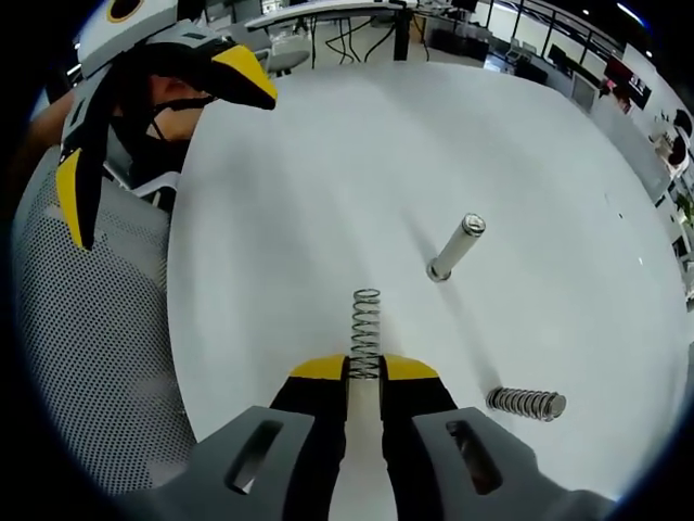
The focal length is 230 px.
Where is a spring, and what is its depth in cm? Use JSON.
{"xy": [364, 317], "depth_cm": 13.3}
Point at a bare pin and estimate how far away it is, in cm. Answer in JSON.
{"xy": [455, 248], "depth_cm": 10.9}
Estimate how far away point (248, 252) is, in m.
0.154
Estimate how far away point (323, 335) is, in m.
0.128
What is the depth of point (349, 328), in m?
0.130
